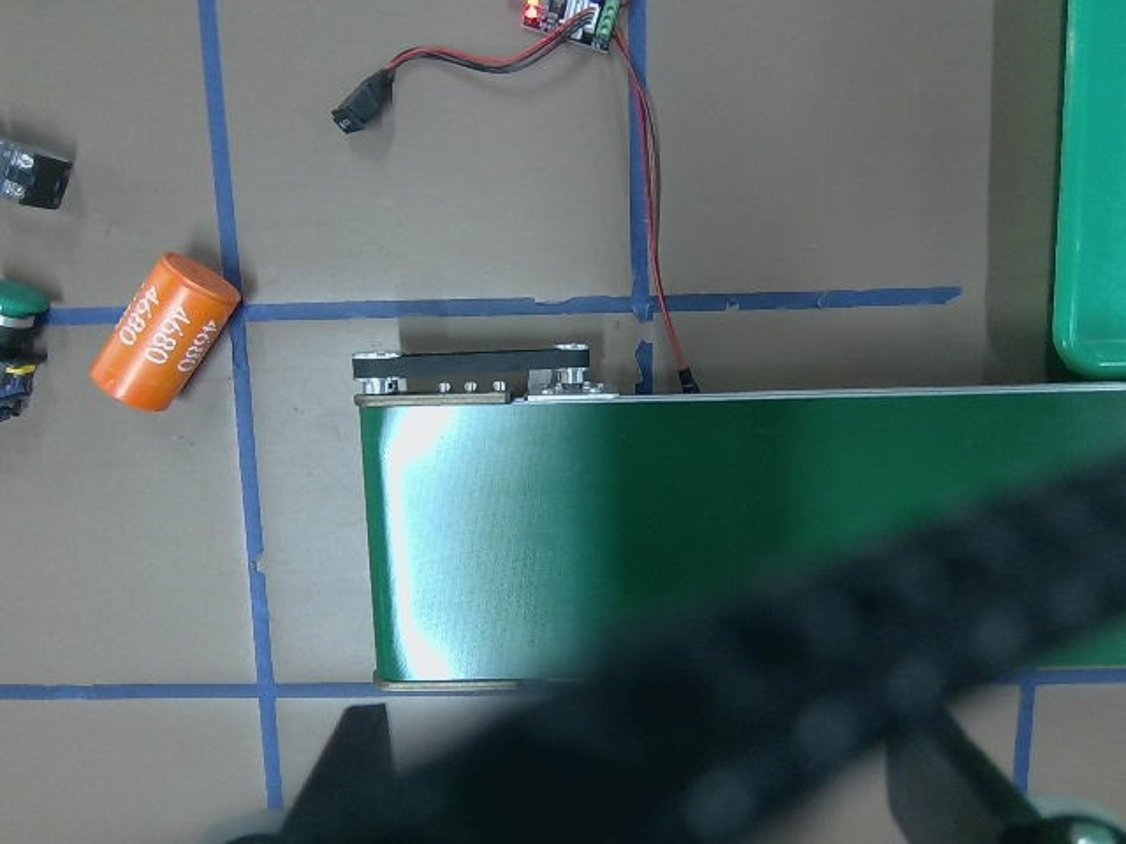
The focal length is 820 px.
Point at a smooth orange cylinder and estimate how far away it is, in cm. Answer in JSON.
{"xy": [182, 306], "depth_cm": 44.2}
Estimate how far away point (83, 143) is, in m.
0.471
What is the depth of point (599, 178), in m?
0.467
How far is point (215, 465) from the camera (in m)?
0.498
